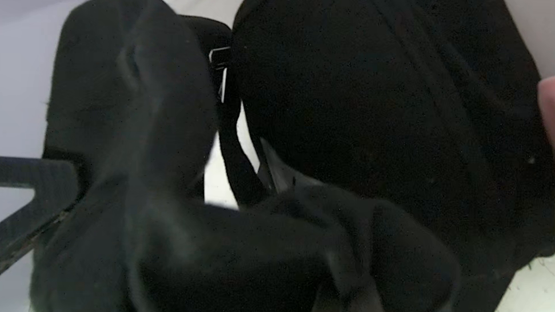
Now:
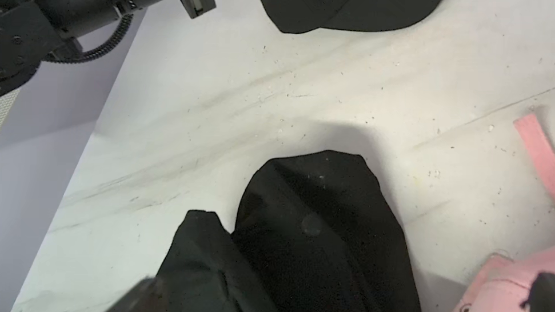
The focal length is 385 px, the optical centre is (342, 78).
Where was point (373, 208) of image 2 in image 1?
out of view
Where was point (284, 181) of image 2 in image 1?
out of view
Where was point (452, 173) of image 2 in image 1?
out of view
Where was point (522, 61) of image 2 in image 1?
out of view
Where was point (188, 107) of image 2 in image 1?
out of view
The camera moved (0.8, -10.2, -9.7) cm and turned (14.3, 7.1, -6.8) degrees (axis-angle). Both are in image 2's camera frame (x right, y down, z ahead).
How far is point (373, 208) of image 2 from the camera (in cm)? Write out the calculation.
Same point in image 1: out of view, so can't triangulate
Depth ≈ 31.0 cm
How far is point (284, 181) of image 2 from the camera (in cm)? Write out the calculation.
Same point in image 1: out of view, so can't triangulate
Depth ≈ 31.0 cm
